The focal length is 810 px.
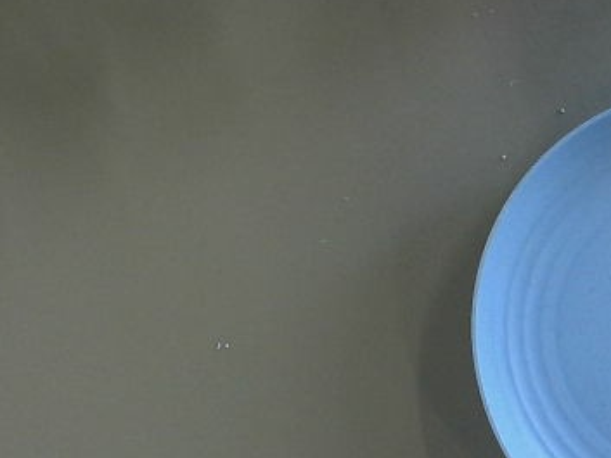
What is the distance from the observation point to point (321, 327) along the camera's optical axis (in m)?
0.39

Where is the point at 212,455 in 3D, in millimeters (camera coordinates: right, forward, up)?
(-45, 382, -108)

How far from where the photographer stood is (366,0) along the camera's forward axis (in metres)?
0.41

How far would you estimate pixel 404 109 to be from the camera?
0.40 meters

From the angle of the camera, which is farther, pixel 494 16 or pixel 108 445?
pixel 494 16

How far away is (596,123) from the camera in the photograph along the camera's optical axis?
0.37m

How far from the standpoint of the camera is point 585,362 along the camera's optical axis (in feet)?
1.26

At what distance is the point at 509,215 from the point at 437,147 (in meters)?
0.05

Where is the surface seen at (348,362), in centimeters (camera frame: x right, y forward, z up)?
(2.1, 38.7, -6.4)

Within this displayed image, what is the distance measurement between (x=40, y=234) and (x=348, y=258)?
0.15 metres

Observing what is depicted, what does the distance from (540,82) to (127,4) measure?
0.21 meters

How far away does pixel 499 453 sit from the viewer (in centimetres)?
38.3

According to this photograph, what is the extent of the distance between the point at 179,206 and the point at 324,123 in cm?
8.3

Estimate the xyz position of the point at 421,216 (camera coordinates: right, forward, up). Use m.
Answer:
(0.057, 0.396, 0.006)

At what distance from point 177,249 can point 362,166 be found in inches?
3.92

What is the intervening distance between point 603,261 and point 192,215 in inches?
7.88

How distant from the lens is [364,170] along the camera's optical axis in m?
0.40

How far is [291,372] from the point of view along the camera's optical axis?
386 millimetres

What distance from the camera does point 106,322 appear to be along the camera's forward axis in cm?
38.8
